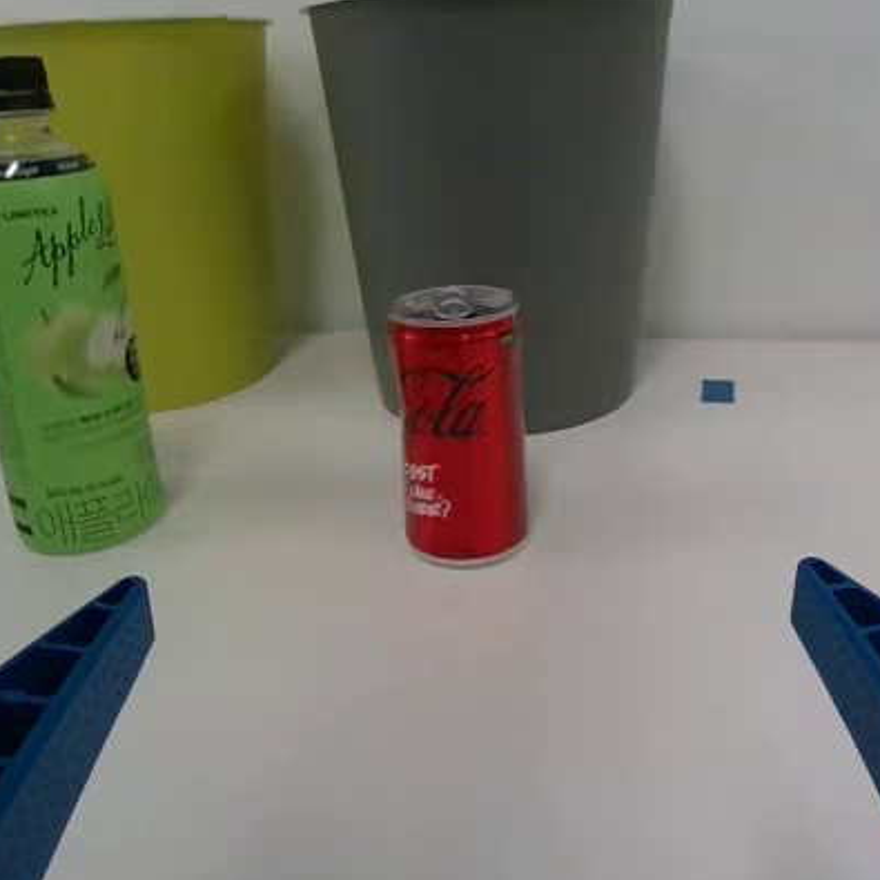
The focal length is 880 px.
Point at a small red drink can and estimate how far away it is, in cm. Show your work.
Position in the image: (460, 428)
Opposite edges: (451, 286), (470, 561)
Span in pixels = √((470 − 451)² + (561 − 286)²) = 276 px
Real span ≈ 11.2 cm
Depth = focal length × real span / span in pixels = 880 × 11.2 / 276 = 35.7 cm
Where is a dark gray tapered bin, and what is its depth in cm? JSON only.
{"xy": [502, 186], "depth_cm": 42.9}
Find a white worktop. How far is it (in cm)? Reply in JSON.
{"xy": [609, 783], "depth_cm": 24.7}
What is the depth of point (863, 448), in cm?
44.1
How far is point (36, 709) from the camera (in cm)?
11.7
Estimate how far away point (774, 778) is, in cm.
24.5
